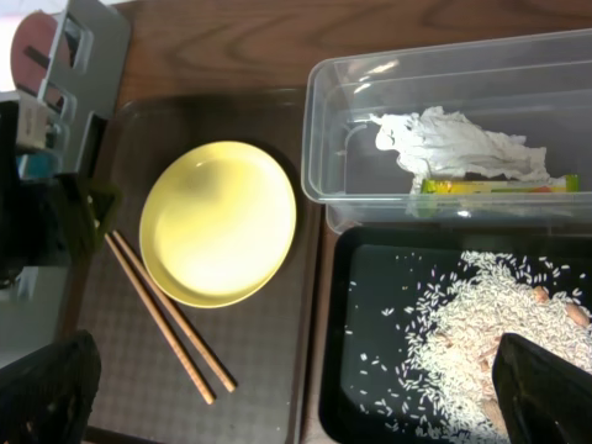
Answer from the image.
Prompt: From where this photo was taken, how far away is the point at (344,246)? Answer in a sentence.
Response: The point at (344,246) sits 40.0 cm from the camera.

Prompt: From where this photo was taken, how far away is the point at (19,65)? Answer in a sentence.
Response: The point at (19,65) sits 45.5 cm from the camera.

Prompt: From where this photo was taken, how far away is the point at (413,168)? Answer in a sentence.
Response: The point at (413,168) sits 39.5 cm from the camera.

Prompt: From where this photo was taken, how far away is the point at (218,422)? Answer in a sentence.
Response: The point at (218,422) sits 39.1 cm from the camera.

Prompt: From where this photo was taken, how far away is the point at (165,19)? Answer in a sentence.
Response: The point at (165,19) sits 55.7 cm from the camera.

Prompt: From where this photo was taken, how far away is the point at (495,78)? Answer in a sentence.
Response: The point at (495,78) sits 37.4 cm from the camera.

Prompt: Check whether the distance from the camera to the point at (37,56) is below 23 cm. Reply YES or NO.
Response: NO

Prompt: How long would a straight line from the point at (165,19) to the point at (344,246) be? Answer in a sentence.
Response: The distance of the point at (165,19) from the point at (344,246) is about 41.7 cm.

